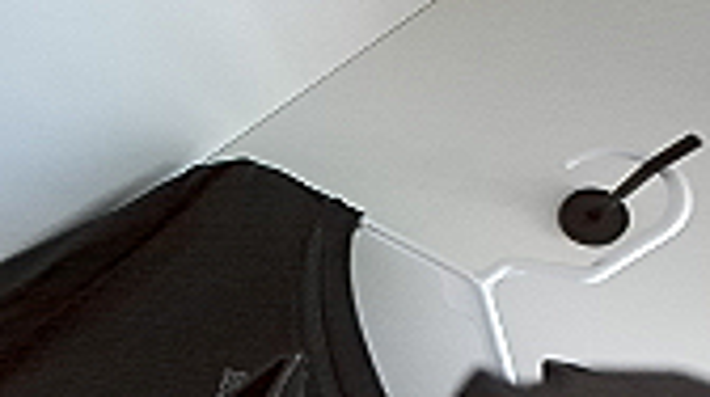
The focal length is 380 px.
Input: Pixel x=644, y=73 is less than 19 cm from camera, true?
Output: No.
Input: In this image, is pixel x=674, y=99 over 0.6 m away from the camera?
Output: No.
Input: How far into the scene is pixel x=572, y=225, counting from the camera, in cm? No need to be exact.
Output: 24
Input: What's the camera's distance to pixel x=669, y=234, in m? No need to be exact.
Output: 0.23
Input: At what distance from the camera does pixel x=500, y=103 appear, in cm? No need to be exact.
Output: 29
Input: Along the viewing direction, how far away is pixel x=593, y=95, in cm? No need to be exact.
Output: 27
